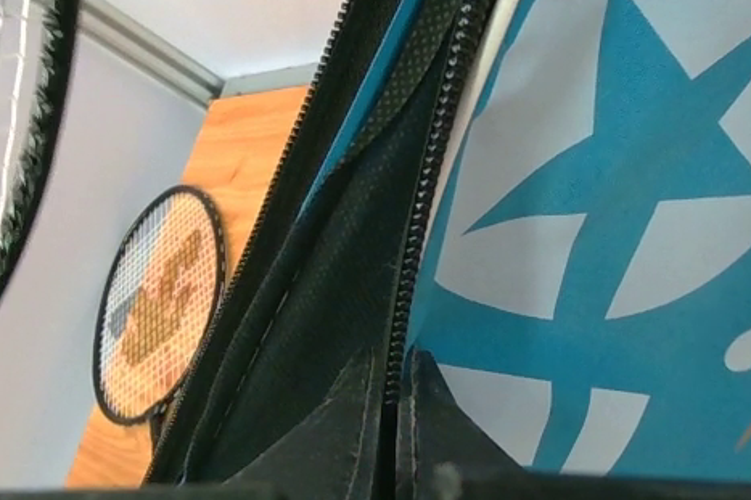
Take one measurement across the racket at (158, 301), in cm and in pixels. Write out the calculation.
Physical span: about 22.8 cm
Endpoints: (113, 422), (200, 190)
Apparent span = sqrt((200 - 113)^2 + (422 - 190)^2) = 248 px
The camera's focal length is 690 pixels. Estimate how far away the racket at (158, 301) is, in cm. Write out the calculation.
Distance = focal length * physical span / apparent span = 690 * 22.8 / 248 = 63.4 cm
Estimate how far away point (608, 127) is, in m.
0.14
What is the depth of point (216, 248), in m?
0.60
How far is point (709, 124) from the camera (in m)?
0.15
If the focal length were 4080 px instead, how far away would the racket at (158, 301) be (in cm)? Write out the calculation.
Distance = focal length * physical span / apparent span = 4080 * 22.8 / 248 = 375.1 cm
